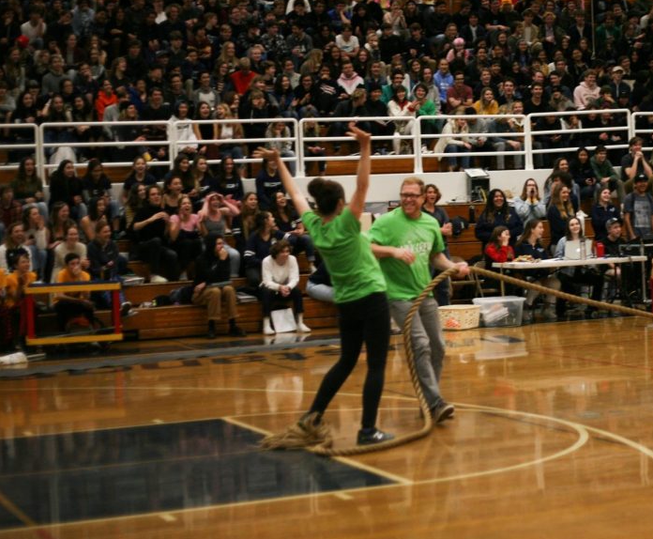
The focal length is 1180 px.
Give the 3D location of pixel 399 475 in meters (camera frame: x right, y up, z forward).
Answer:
(0.44, -1.23, 7.12)

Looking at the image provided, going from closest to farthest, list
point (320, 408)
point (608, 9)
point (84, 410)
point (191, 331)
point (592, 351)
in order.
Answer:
point (320, 408)
point (84, 410)
point (592, 351)
point (191, 331)
point (608, 9)

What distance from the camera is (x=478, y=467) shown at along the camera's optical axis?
7.29 m

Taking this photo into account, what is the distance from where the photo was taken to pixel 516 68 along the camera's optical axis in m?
20.9

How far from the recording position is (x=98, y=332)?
14.2 meters

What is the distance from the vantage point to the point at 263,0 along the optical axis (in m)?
21.6

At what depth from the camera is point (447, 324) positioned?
1475 cm

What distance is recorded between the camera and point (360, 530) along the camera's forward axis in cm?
593

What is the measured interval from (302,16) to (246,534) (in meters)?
16.1

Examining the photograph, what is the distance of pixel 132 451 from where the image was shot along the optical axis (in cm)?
811

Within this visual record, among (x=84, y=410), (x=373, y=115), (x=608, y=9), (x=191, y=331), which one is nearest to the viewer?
(x=84, y=410)

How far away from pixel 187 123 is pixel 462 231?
4.33m

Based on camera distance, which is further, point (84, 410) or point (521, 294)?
point (521, 294)

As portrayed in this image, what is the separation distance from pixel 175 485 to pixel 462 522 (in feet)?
6.16

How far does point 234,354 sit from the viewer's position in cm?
1334

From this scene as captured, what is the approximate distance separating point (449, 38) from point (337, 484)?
1578 cm

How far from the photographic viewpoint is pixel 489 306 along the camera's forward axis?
15.1 meters

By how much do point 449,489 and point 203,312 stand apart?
8892 mm

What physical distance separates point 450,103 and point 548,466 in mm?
13072

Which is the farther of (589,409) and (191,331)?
(191,331)

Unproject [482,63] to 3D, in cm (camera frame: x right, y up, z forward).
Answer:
(271, 357, 2044)

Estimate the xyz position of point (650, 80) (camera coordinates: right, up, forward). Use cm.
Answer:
(599, 349, 2173)

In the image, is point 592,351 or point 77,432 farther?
point 592,351
